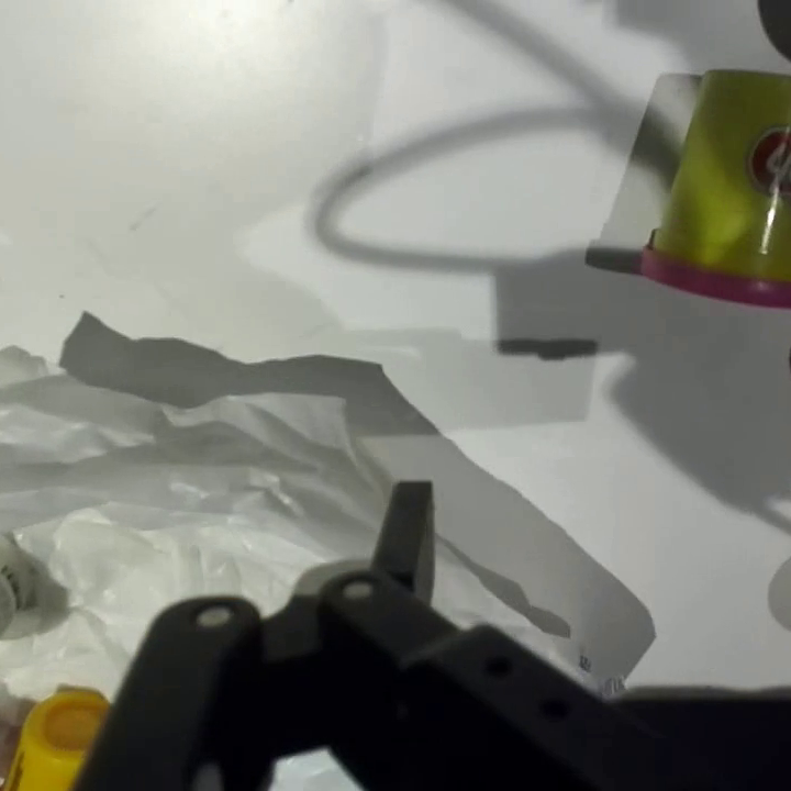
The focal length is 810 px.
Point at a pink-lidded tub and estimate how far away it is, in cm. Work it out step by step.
Position in the image: (741, 188)
Endpoints: (729, 300), (758, 73)
Span in the image = √((758 − 729)² + (300 − 73)²) = 229 px
Actual span ≈ 5.7 cm
Depth = focal length × actual span / span in the image = 810 × 5.7 / 229 = 20.2 cm
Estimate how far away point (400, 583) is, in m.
0.124
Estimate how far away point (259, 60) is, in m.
0.224
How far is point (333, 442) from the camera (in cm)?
23.8
